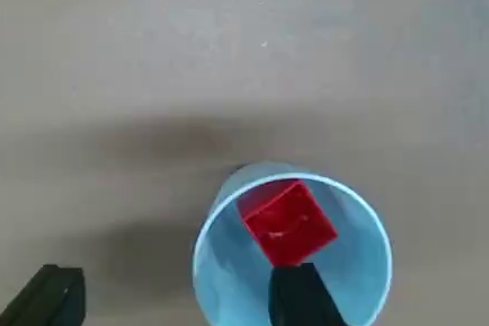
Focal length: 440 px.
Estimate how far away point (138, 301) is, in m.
0.253
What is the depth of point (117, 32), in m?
0.234
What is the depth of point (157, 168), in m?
0.244
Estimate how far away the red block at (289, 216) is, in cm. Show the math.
True size ≈ 3.0 cm
Edges: (256, 239), (314, 200)
Apparent size = √((314 − 256)² + (239 − 200)²) = 70 px
Depth = focal length × true size / apparent size = 440 × 3.0 / 70 = 18.9 cm
